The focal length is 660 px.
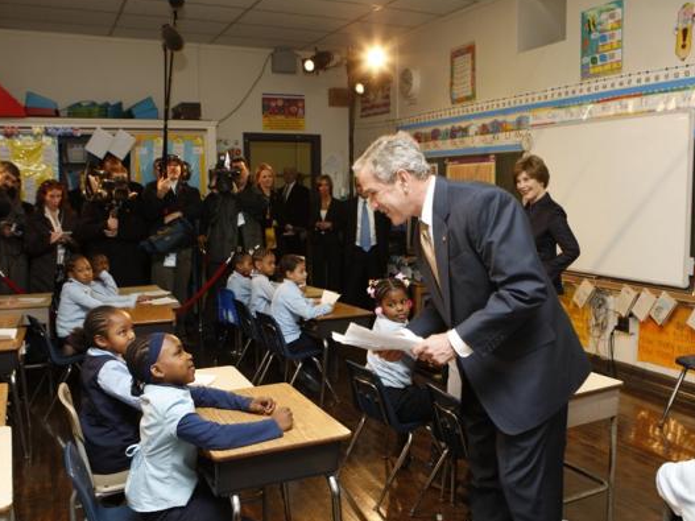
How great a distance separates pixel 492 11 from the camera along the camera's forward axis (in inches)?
244

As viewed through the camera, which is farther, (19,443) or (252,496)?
(19,443)

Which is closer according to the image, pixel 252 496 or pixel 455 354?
pixel 455 354

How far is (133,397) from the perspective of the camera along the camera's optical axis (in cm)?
229

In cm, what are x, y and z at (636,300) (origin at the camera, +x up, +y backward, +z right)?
(-29, -488, 214)

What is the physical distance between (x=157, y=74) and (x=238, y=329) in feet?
13.3

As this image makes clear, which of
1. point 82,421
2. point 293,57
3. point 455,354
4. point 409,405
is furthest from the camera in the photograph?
point 293,57

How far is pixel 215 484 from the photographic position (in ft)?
6.28

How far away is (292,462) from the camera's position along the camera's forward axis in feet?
6.57

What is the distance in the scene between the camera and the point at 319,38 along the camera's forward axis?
26.1 ft

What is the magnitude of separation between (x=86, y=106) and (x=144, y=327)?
4.33 meters

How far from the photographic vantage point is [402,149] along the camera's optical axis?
6.32 ft

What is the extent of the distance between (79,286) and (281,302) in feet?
4.25

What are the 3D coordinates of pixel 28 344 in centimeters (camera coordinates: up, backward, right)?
(-62, -481, -234)

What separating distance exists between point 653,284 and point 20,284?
489 cm

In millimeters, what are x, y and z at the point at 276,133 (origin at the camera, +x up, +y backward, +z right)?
(1673, -8675, -941)

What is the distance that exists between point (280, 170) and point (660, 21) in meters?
5.19

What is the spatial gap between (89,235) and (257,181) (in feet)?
5.57

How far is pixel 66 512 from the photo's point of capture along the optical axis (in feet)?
9.94

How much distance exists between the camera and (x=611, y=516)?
9.03ft

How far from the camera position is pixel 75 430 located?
2.13 metres

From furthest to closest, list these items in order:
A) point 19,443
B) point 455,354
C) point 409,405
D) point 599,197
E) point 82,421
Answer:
point 599,197 > point 19,443 > point 409,405 > point 82,421 > point 455,354

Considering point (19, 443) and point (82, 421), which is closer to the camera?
point (82, 421)
